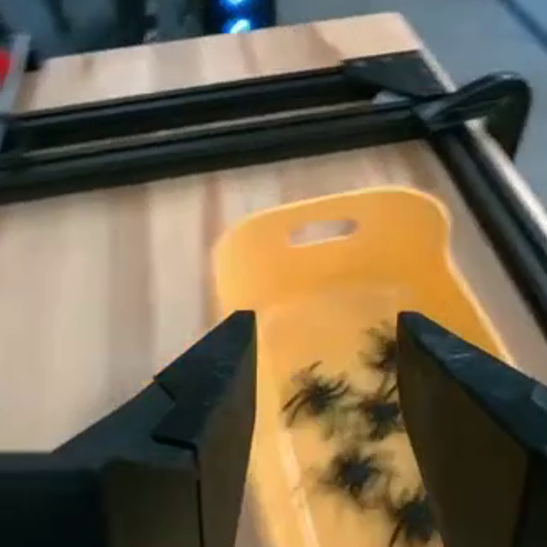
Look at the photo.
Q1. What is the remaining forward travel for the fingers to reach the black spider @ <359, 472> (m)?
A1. 0.074m.

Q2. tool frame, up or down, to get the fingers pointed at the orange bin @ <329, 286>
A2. Down.

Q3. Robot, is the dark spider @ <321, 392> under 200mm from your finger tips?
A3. Yes.

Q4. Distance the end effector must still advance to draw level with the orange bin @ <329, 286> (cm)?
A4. 14.8cm.

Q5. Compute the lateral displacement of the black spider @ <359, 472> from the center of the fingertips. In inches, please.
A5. Right: 0.7in.

